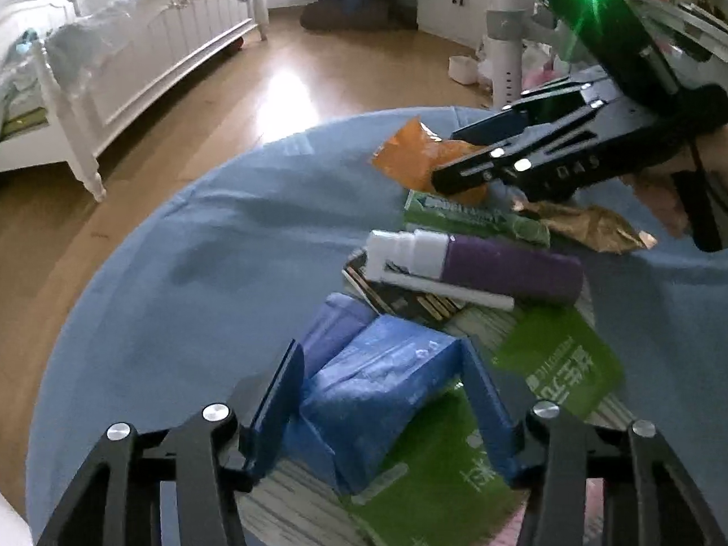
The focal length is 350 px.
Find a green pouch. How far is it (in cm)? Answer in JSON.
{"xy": [438, 497], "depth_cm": 10.6}
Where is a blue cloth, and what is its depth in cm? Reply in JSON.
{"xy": [206, 293], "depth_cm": 16.2}
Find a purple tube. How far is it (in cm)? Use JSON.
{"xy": [491, 265], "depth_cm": 15.3}
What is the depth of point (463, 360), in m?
0.114
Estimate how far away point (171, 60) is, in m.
1.288
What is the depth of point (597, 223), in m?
0.187
